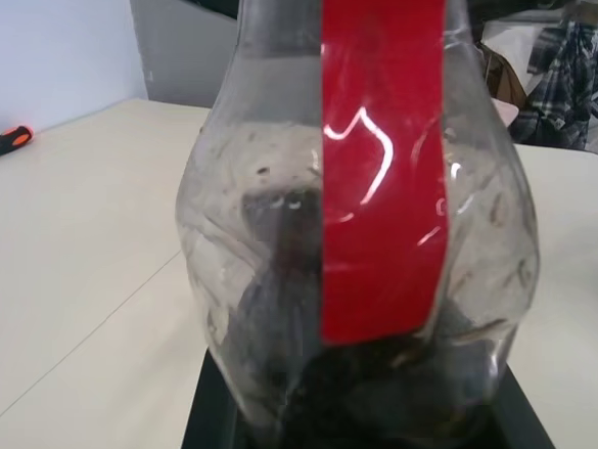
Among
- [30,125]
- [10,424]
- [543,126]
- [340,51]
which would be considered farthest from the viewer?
[543,126]

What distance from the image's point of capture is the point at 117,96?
2.732 ft

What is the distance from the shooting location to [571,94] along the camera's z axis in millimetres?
1159

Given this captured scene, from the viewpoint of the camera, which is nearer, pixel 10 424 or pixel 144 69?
pixel 10 424

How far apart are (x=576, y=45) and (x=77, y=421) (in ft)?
4.605

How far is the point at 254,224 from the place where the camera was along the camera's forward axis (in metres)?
0.064

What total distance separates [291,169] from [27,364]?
0.943 feet

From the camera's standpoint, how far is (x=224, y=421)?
64 millimetres

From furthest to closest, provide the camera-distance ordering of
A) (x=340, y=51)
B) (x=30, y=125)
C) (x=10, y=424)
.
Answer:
1. (x=30, y=125)
2. (x=10, y=424)
3. (x=340, y=51)

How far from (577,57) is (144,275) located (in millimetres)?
1306

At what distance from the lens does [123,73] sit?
84.9 centimetres

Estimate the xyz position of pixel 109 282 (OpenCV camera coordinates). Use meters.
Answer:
(-0.156, 0.048, 0.333)

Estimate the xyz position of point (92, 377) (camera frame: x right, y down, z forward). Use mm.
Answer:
(-131, 98, 256)

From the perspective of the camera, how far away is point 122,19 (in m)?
0.818

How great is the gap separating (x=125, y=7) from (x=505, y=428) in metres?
0.976

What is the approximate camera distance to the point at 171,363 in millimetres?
265

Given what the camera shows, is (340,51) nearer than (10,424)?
Yes

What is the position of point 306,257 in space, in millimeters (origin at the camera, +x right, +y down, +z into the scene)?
(1, 5, 61)

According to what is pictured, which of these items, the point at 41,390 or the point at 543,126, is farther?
the point at 543,126

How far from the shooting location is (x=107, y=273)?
13.51 inches

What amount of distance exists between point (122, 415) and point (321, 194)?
0.768 ft

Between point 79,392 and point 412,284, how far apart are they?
0.849ft

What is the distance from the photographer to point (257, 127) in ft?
0.222
